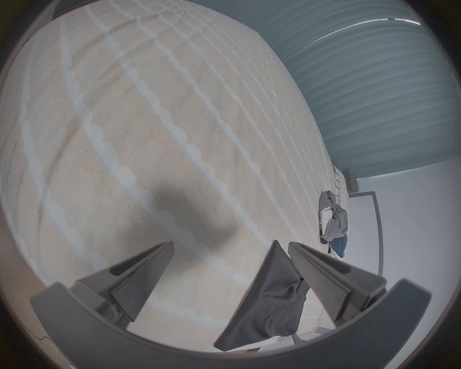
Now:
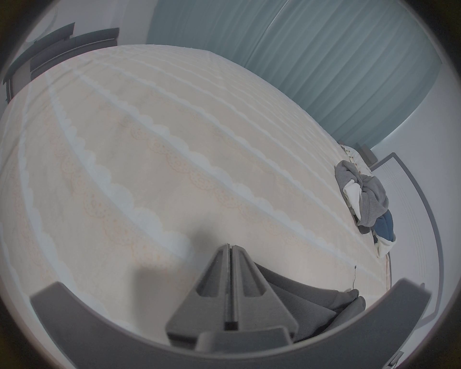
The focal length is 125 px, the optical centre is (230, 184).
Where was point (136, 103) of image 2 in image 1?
[237, 132]
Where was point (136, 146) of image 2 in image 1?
[247, 182]
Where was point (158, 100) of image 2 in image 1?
[249, 130]
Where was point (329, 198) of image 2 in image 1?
[311, 216]
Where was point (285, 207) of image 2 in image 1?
[292, 221]
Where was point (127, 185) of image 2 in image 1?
[246, 209]
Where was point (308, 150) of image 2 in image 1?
[310, 179]
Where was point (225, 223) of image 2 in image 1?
[274, 227]
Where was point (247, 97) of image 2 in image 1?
[289, 125]
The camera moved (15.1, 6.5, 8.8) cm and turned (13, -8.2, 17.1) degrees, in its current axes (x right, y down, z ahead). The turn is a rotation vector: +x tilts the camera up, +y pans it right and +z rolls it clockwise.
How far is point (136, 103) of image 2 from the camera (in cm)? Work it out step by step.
Match in image 1: (237, 132)
Lens distortion: too large to triangulate
Depth ≈ 12.7 cm
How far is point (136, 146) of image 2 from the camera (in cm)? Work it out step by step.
Match in image 1: (247, 182)
Lens distortion: too large to triangulate
Depth ≈ 10.2 cm
